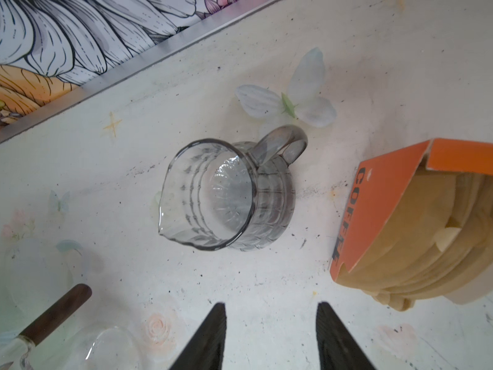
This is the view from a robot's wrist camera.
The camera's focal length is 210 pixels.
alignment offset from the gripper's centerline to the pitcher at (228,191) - 49 mm left, 22 mm down.
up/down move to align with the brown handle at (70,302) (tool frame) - 124 mm down.
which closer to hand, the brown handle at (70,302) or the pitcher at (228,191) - The pitcher.
